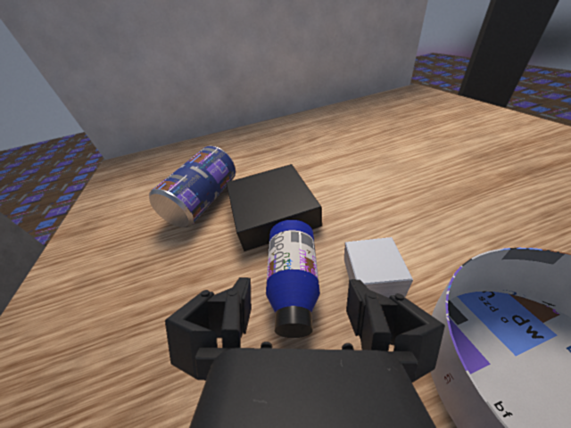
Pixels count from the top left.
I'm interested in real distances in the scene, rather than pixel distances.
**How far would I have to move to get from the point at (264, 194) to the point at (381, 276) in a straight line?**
168 mm.

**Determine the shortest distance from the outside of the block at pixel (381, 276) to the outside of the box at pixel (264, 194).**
55 mm.

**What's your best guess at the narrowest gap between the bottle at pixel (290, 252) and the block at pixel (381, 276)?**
30 mm.

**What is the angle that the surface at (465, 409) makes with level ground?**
88°.

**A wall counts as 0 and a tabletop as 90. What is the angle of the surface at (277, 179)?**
90°.

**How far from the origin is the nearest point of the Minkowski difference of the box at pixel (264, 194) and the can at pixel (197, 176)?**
10 mm.

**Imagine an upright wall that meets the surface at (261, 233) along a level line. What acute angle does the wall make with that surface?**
0°.

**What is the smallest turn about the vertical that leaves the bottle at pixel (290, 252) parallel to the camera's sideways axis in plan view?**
90°.

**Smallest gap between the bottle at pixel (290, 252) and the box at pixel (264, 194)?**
12 mm.

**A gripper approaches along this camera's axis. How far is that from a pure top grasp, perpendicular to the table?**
48°.

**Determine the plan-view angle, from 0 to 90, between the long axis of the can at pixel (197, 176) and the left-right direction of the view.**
69°.

